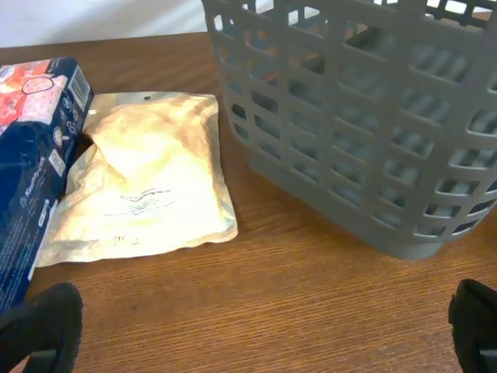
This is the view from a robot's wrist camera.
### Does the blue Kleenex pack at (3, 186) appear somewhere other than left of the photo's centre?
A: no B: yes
A

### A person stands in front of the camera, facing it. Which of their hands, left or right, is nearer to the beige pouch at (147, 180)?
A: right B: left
A

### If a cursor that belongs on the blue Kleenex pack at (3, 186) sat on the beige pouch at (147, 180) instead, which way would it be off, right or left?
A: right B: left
A

